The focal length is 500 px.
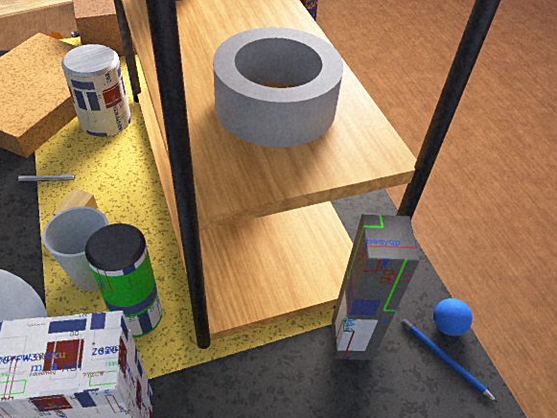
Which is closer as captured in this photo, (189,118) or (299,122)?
(299,122)

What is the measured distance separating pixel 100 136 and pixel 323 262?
1.239 feet

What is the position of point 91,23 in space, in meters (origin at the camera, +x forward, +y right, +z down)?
(0.806, -0.300, -0.298)

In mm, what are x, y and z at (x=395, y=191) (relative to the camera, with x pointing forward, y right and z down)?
(2003, 464, -70)

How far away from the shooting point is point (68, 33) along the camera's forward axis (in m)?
2.613

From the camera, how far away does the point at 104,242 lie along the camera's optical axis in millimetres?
446

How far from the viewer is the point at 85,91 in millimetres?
665

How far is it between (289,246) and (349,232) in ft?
0.292

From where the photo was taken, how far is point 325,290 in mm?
565

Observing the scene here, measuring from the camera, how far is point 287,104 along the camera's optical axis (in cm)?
40.1

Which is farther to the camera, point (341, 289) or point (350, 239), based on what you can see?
point (350, 239)

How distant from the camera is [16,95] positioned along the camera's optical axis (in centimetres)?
72.2

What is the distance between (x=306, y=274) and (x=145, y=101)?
38.5 cm

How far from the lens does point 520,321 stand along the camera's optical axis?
1.651m

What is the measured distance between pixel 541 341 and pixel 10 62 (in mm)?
1637

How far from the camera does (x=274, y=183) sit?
1.333 ft

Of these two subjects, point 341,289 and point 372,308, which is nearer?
point 372,308
